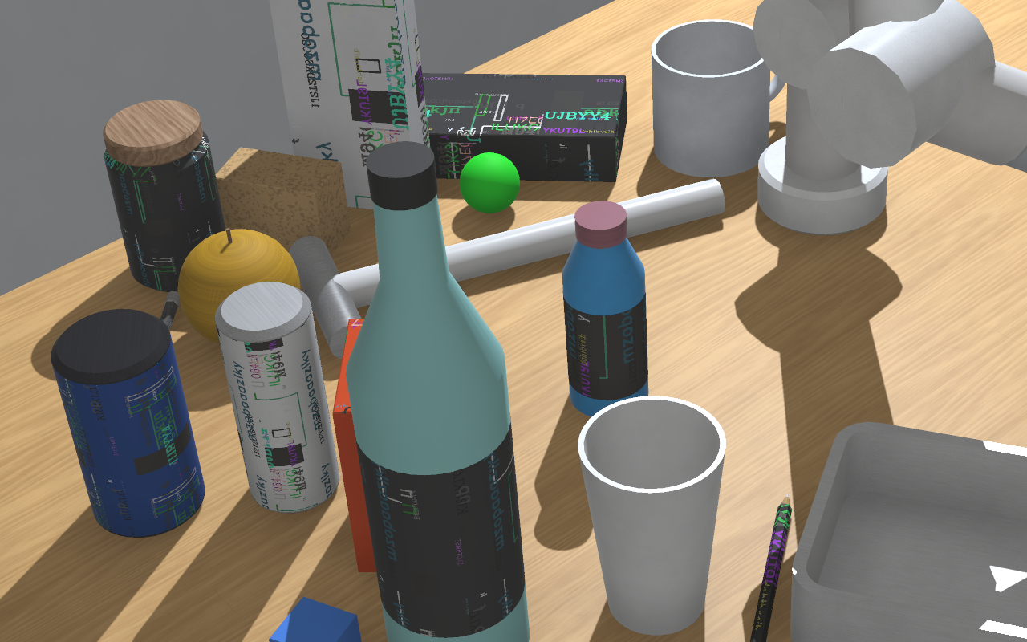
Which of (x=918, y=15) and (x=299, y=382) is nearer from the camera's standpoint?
(x=918, y=15)

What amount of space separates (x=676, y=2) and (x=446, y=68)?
252mm

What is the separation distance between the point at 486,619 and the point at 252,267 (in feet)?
1.09

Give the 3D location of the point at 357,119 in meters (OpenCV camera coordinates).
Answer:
(-0.108, -0.139, 1.287)

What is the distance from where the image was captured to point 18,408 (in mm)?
1176

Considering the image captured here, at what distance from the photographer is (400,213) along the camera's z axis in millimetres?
812

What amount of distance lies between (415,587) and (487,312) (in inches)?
13.15

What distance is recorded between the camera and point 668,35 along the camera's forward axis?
1344 millimetres

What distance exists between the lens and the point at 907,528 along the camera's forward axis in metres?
1.03

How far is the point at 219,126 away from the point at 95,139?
117 millimetres

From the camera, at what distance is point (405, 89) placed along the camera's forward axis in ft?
4.15

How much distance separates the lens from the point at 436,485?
0.88 meters

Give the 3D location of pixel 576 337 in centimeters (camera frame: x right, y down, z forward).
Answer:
(3.7, 1.0, 110.0)

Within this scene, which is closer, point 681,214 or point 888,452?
point 888,452

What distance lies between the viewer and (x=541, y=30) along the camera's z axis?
1.77m

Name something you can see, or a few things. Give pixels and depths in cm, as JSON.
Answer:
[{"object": "can", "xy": [278, 396], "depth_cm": 102.2}, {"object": "ball", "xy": [489, 183], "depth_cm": 128.8}]

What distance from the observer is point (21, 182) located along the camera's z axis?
145.2cm
